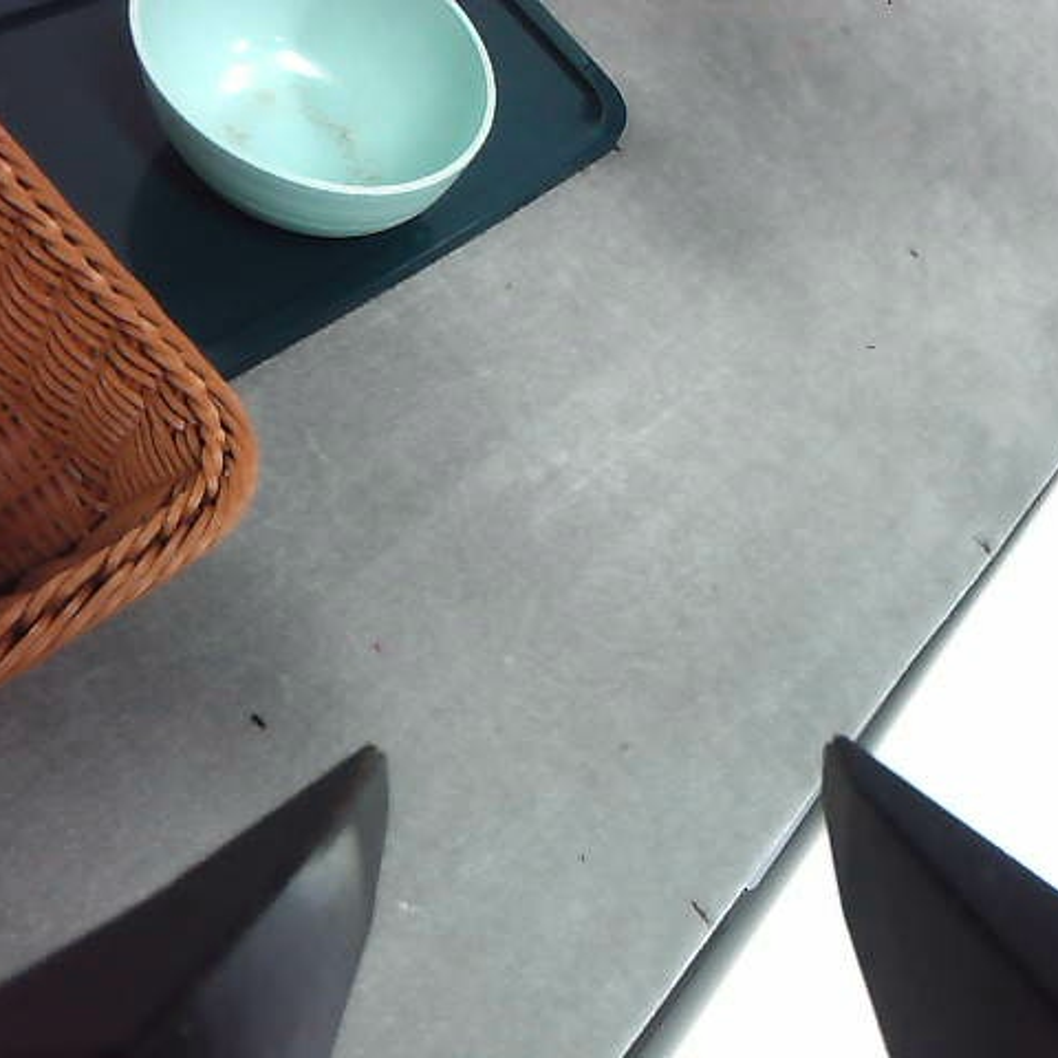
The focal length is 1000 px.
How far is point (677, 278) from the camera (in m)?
0.446
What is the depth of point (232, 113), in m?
0.381
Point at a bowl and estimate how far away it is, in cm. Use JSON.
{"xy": [331, 115], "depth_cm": 39.8}
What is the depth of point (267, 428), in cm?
34.5
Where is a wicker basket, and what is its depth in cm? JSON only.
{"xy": [71, 450], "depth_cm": 30.3}
